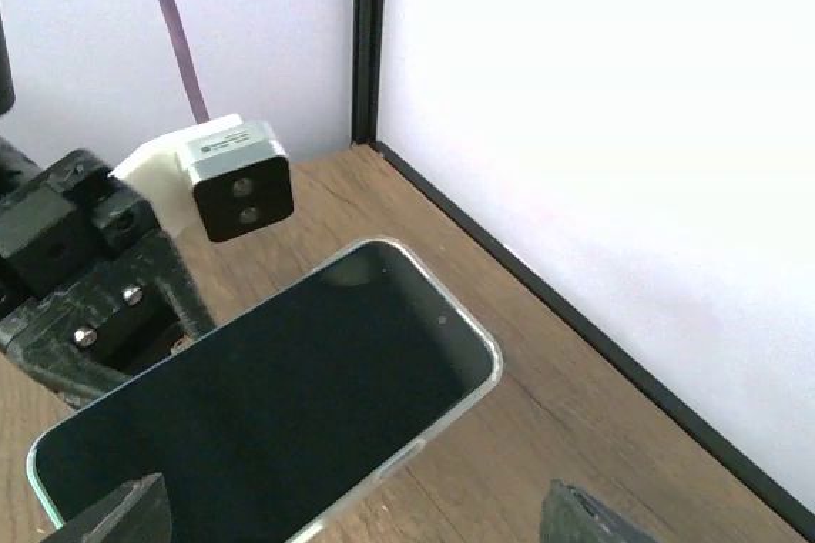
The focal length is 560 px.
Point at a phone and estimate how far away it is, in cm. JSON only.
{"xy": [271, 423], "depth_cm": 17.7}
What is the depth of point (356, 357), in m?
0.192
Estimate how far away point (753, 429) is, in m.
0.461
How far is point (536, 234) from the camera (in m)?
0.605
